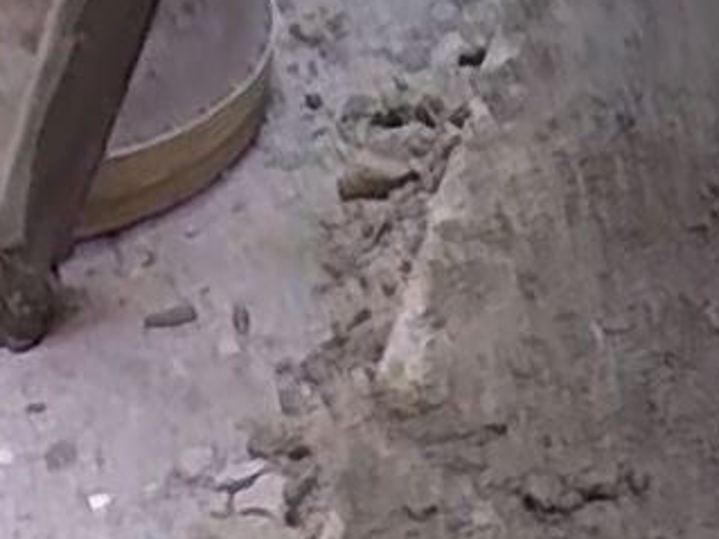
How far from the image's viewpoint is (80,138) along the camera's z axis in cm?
68.0

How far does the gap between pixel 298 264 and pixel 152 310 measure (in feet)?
0.269

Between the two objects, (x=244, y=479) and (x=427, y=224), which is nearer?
(x=244, y=479)

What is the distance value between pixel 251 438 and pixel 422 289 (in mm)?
121

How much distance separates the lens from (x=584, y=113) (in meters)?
0.854

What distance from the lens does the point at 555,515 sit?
2.045ft

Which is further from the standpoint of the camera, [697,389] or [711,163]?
[711,163]

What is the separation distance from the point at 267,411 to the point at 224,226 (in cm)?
15.2

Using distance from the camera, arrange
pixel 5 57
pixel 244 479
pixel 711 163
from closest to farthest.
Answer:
pixel 244 479
pixel 5 57
pixel 711 163

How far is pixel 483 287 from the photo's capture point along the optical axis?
2.430 feet

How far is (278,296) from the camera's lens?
2.537 feet

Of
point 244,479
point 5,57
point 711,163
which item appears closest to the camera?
point 244,479

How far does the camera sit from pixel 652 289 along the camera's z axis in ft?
2.404

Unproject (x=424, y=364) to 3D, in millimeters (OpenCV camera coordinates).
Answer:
(32, 46, 699)

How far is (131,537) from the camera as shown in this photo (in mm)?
648

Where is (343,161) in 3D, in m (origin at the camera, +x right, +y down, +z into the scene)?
(-0.009, -0.063, 0.851)

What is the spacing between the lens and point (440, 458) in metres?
0.646

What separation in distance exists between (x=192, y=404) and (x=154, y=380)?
2.7 centimetres

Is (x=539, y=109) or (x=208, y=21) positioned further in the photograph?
(x=539, y=109)

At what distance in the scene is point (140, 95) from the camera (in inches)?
29.80

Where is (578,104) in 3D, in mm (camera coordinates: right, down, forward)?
(129, -97, 859)

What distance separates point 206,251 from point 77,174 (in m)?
0.115

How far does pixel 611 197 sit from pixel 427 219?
104 millimetres
